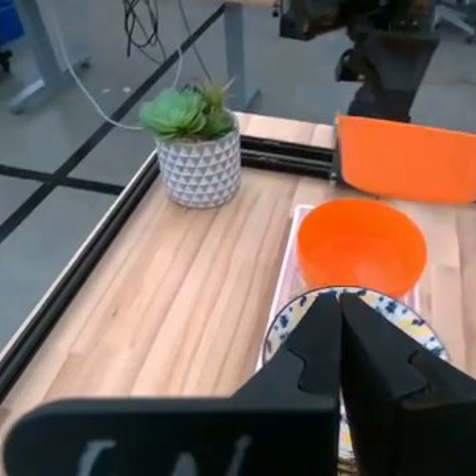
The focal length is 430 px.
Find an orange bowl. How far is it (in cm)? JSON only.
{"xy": [360, 239], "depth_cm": 44.2}
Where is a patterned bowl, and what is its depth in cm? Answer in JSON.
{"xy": [417, 323], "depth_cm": 29.3}
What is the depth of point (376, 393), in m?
0.07
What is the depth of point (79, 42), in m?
3.27
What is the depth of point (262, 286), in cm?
61.0
